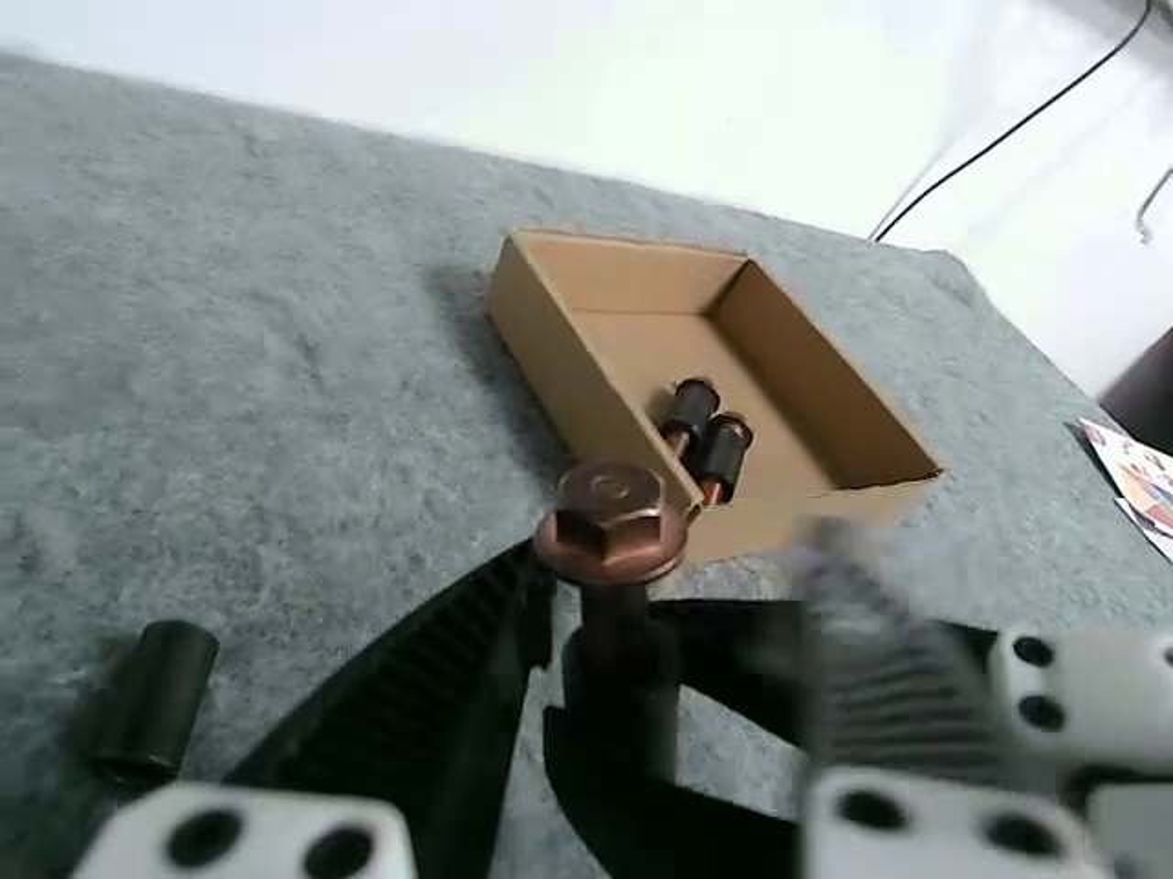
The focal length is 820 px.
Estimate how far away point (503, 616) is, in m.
0.110
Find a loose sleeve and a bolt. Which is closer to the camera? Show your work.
Loose sleeve: at (156, 696), depth ≈ 18.0 cm
Bolt: at (609, 519), depth ≈ 10.2 cm
Depths: 10.2 < 18.0
Closer: bolt
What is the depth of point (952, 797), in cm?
7.4
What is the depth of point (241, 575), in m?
0.224
